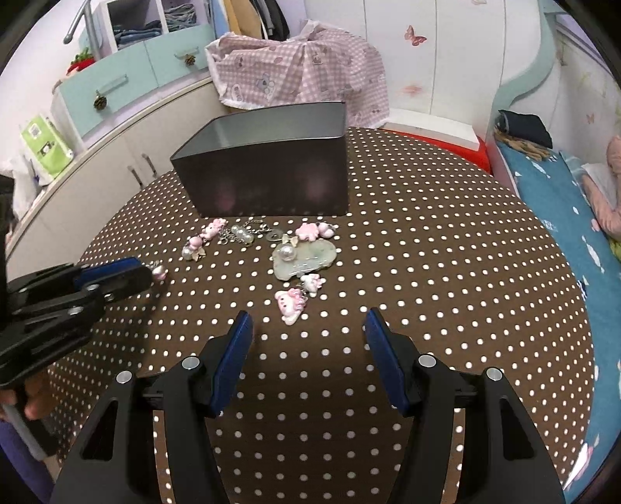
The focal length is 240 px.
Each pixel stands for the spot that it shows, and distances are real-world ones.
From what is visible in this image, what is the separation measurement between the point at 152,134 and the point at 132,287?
31.84 inches

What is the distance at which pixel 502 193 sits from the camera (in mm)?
186

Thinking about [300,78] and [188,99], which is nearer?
[300,78]

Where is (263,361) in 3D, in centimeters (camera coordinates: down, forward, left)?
(5.9, 12.7, 2.4)

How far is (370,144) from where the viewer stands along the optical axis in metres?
0.263

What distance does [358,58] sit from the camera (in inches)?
31.34

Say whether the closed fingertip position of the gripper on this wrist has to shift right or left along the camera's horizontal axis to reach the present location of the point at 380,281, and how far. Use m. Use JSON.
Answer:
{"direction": "right", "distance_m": 0.047}

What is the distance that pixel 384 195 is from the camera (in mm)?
200

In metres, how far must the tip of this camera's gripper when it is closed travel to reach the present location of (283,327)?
0.018

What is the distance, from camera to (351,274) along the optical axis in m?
0.155

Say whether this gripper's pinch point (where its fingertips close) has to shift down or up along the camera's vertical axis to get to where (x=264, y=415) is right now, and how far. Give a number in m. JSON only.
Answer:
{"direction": "down", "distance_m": 0.048}

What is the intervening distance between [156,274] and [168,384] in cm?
12.8

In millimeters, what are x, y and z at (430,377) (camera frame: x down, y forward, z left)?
(39, 64, -40)

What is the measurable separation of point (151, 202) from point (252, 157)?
19.1 cm

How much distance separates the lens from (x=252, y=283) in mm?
161

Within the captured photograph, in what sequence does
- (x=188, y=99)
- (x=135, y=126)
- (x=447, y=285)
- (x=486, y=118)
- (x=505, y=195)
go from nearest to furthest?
(x=447, y=285), (x=505, y=195), (x=135, y=126), (x=188, y=99), (x=486, y=118)

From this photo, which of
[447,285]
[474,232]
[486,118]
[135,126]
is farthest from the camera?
[486,118]

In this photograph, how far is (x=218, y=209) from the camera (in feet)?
0.671

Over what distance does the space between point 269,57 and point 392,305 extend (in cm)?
88.6

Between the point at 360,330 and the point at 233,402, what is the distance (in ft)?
0.276

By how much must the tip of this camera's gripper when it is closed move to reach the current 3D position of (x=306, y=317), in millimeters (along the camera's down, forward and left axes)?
(-1, 12, 1)

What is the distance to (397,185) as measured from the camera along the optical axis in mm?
207

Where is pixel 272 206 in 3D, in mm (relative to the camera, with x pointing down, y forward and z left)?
(-43, 193, 28)

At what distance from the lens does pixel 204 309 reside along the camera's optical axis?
0.153 m

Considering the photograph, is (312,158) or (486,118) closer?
(312,158)

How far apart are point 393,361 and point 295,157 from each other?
0.445 ft

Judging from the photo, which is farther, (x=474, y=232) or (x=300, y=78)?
(x=300, y=78)
